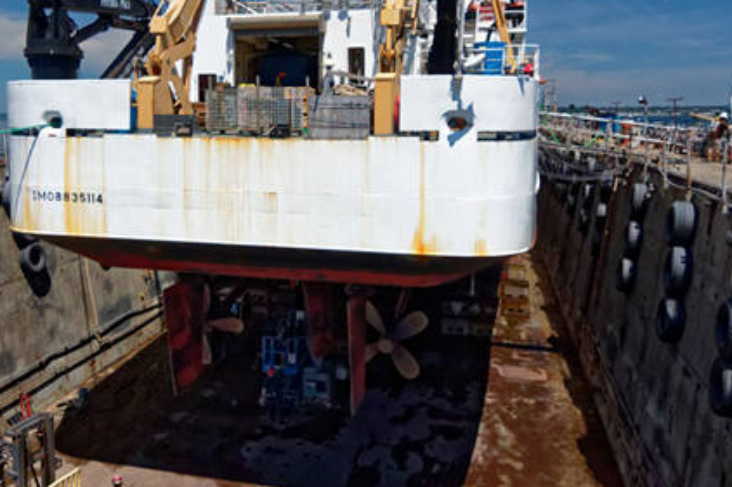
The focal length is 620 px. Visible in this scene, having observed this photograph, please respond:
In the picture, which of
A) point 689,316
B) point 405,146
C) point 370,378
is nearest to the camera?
point 405,146

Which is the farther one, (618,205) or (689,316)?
(618,205)

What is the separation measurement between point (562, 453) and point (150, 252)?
948cm

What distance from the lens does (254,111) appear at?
9.69m

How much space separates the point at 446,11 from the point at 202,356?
9.81m

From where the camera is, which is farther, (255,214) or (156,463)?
(156,463)

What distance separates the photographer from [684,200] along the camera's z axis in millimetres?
12313

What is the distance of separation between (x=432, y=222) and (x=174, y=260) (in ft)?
15.7

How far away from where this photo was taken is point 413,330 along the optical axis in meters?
15.1

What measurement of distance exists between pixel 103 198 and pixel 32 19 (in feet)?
22.9

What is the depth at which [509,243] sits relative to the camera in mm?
9891

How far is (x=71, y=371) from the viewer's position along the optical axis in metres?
15.8

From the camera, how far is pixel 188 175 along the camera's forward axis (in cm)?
973

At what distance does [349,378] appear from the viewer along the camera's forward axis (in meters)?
13.7

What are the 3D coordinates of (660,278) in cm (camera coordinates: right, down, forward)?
(577, 60, 1322)

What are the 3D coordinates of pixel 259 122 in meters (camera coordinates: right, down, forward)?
(-1.75, -1.98, 9.69)

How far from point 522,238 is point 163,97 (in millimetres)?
6546

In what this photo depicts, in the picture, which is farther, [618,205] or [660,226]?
[618,205]

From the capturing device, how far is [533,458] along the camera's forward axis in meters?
13.7

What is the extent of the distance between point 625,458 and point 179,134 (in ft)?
34.2

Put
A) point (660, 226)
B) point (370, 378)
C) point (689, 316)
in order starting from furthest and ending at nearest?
1. point (370, 378)
2. point (660, 226)
3. point (689, 316)

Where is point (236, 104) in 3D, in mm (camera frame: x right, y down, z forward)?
(-2136, -2288, 9729)

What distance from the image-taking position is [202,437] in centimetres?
1377
